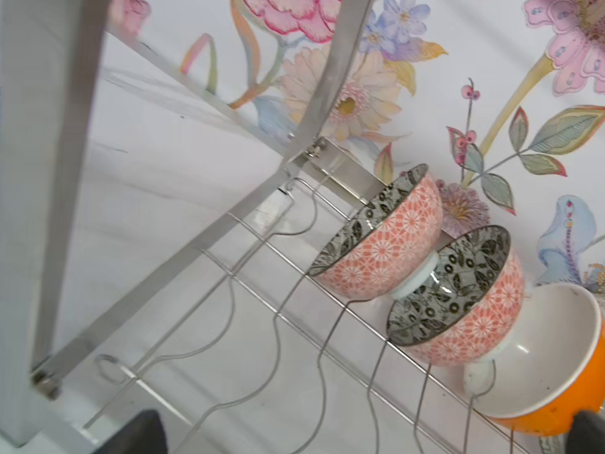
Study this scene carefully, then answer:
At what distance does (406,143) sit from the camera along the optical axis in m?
0.456

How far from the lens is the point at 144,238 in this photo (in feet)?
1.072

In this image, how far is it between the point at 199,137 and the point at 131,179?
89 mm

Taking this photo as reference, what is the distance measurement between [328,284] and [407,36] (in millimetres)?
268

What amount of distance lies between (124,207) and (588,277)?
49.4 cm

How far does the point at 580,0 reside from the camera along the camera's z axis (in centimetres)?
33.0

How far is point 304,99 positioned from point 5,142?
38.6cm

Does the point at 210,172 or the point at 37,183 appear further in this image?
the point at 210,172

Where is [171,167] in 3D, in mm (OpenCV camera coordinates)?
(-112, -50, 383)

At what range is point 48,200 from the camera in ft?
0.432

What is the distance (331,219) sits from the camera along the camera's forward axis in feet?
1.382

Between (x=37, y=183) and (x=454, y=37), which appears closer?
(x=37, y=183)

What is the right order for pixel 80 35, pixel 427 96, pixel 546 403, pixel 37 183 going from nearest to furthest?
1. pixel 80 35
2. pixel 37 183
3. pixel 546 403
4. pixel 427 96

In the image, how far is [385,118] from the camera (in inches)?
17.78

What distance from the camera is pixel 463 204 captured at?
463 millimetres

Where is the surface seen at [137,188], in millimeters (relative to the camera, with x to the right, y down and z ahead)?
(-129, -30, 354)

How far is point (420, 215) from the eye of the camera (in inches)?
10.17

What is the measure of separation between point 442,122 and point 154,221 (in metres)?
0.300

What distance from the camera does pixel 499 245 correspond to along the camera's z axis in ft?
1.005

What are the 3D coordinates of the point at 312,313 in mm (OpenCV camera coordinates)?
(10, 64, 339)

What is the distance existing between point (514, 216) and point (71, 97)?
1.497 ft

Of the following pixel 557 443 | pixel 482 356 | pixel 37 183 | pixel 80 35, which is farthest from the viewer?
pixel 557 443

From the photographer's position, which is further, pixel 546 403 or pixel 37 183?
pixel 546 403
